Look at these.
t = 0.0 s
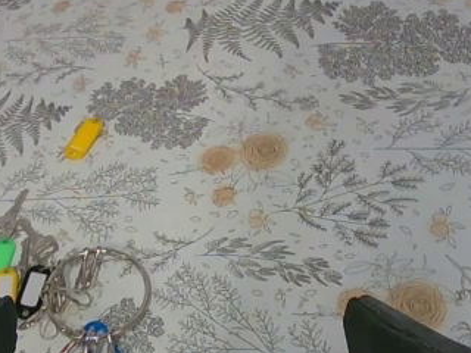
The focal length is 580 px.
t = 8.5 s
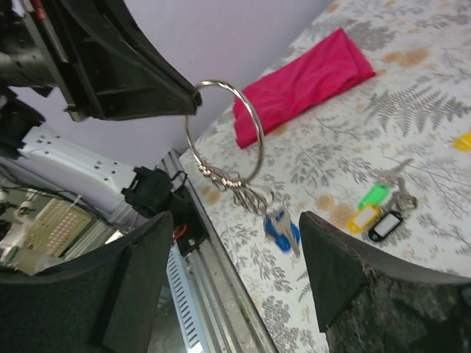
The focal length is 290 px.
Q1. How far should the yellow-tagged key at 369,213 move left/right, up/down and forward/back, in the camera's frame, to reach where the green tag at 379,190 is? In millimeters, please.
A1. right: 20 millimetres / up: 30 millimetres / forward: 11 millimetres

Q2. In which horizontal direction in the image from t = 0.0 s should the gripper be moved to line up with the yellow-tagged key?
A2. left

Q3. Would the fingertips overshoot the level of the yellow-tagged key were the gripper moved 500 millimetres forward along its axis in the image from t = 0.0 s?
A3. yes

